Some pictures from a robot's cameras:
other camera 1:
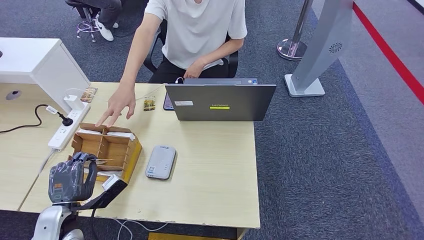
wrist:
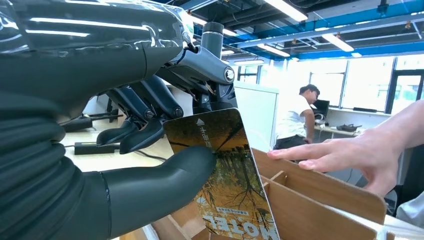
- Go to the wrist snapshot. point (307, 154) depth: 245 mm
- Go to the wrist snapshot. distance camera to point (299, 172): 217 mm
